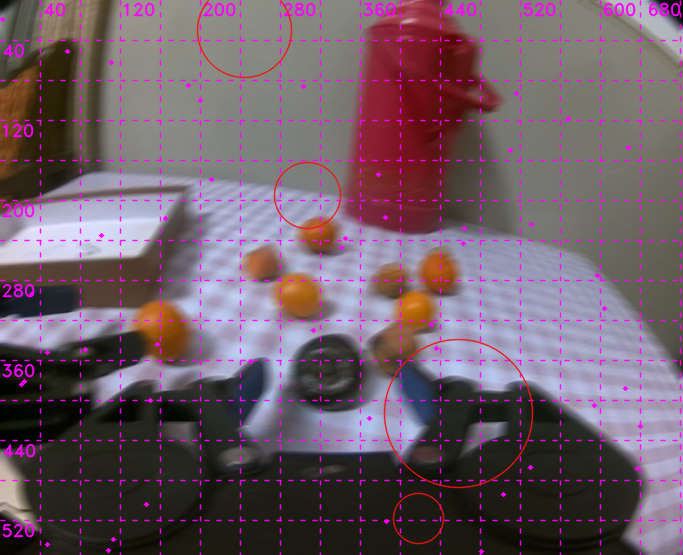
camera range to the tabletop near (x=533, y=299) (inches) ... 12.4
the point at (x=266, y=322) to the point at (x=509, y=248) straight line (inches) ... 15.8
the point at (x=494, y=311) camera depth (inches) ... 11.1
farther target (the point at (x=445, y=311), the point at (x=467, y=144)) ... point at (x=467, y=144)
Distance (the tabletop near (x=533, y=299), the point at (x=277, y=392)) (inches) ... 11.8
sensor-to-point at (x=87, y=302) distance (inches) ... 8.1
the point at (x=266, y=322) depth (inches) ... 9.1
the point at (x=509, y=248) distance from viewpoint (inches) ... 17.6
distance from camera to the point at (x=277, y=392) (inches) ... 7.0
